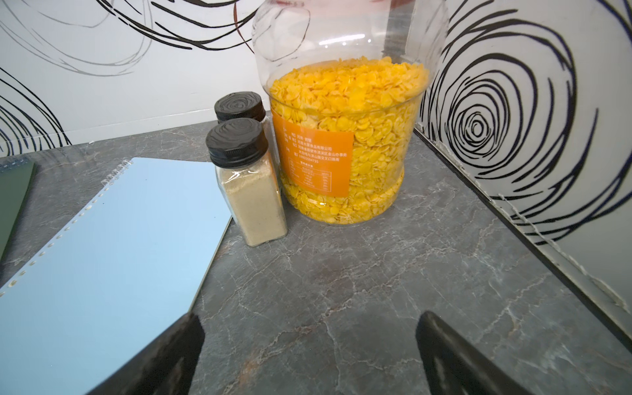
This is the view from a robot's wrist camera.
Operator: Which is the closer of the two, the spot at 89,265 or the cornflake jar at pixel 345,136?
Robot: the cornflake jar at pixel 345,136
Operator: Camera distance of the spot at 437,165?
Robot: about 28 centimeters
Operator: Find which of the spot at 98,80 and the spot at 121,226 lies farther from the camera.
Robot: the spot at 98,80
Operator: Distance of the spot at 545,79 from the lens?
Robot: about 22 centimeters
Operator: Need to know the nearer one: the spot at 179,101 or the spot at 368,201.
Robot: the spot at 368,201
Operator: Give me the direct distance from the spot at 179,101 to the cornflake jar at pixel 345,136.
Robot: about 39 centimeters
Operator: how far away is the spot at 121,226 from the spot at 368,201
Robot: about 27 centimeters
